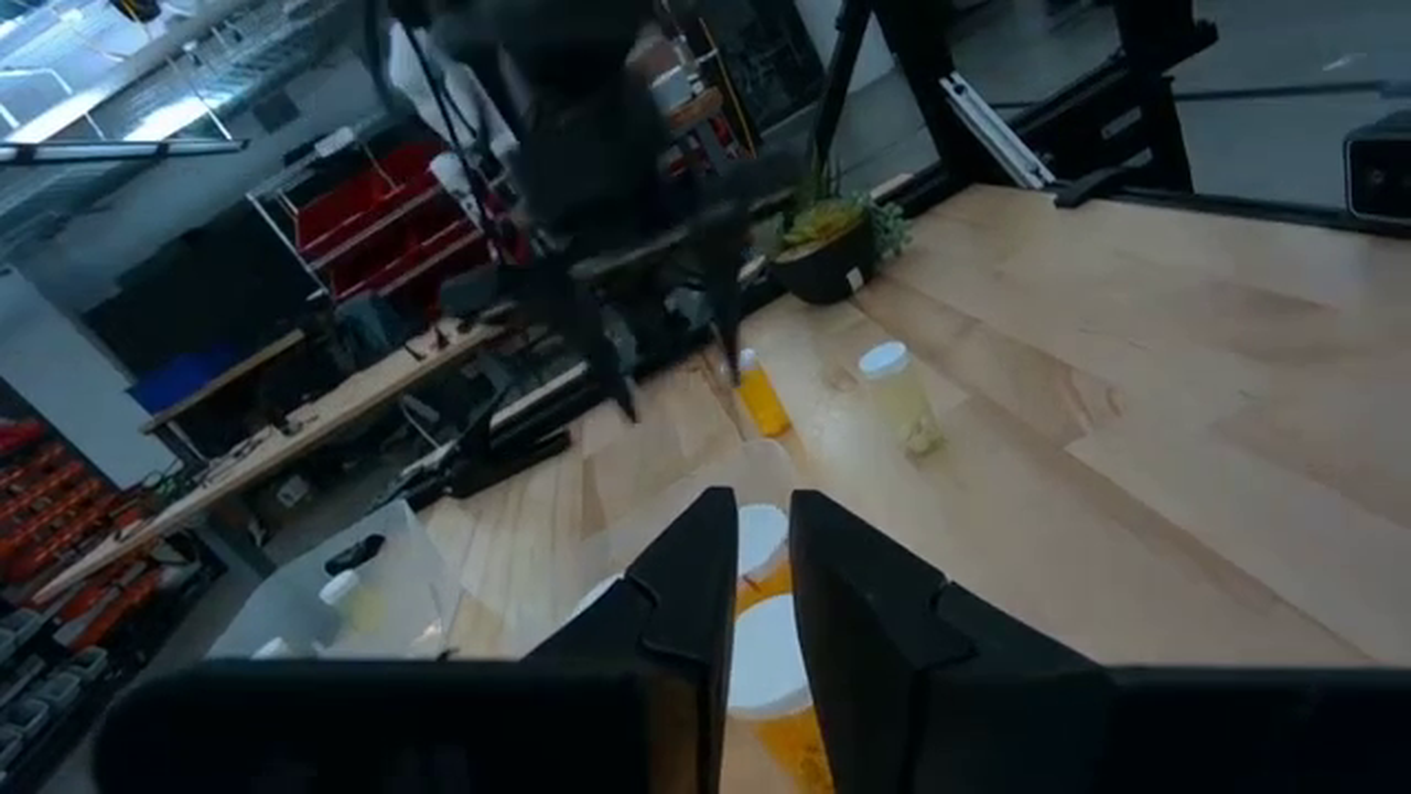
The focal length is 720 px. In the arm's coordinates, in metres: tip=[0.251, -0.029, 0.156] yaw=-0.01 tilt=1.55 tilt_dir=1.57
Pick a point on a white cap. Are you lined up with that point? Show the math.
White cap: pixel (766, 658)
Spot straight below the gripper: below the picture
Error right in the picture ≈ -0.042 m
Error up in the picture ≈ 0.087 m
Picture right, in the arm's axes = (cos(yaw), sin(yaw)) = (cos(-0.01), sin(-0.01)) = (1.000, -0.010)
Picture up, in the arm's axes = (-sin(yaw), cos(yaw)) = (0.010, 1.000)
Move = error right · picture right + error up · picture up = -0.042 · (1.000, -0.010) + 0.087 · (0.010, 1.000) = (-0.041, 0.087) m
New position = tip + move = (0.251, -0.029) + (-0.041, 0.087) = (0.210, 0.058) m
Distance to move = √((-0.041)² + 0.087²) = 0.096 m
Lined up (within 0.02 m)? 0.096 ≥ 0.02, so no
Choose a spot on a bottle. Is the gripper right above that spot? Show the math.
Bottle: pixel (757, 389)
Spot straight below the gripper: below the picture
Error right in the picture ≈ -0.036 m
Error up in the picture ≈ 0.366 m
Picture right, in the arm's axes = (cos(yaw), sin(yaw)) = (cos(-0.01), sin(-0.01)) = (1.000, -0.010)
Picture up, in the arm's axes = (-sin(yaw), cos(yaw)) = (0.010, 1.000)
Move = error right · picture right + error up · picture up = -0.036 · (1.000, -0.010) + 0.366 · (0.010, 1.000) = (-0.032, 0.366) m
New position = tip + move = (0.251, -0.029) + (-0.032, 0.366) = (0.219, 0.337) m
Distance to move = √((-0.032)² + 0.366²) = 0.367 m
Lined up (within 0.02 m)? 0.367 ≥ 0.02, so no
